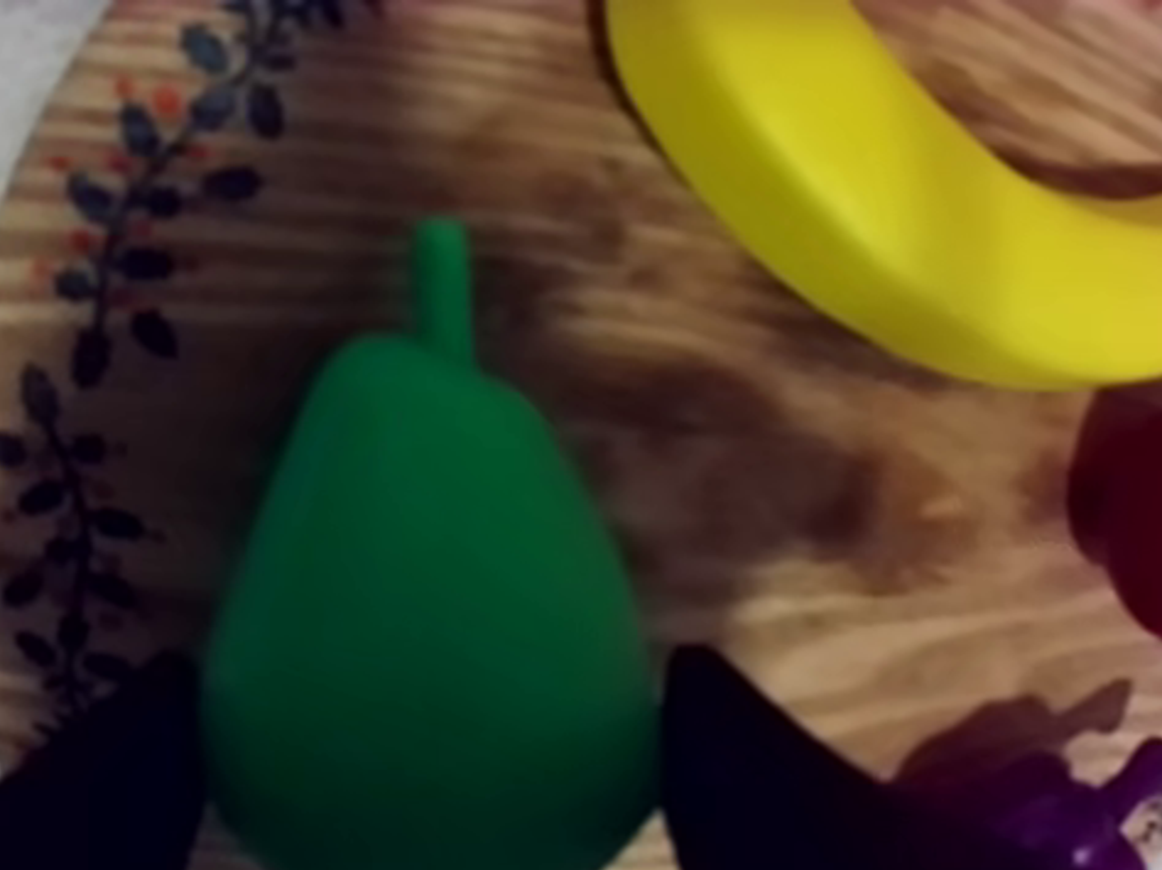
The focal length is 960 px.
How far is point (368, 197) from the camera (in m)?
0.124
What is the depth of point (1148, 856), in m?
0.197
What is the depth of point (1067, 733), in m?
0.185
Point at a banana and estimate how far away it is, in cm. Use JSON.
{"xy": [1038, 290], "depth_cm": 10.8}
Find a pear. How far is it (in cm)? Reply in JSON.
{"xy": [432, 709], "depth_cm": 10.1}
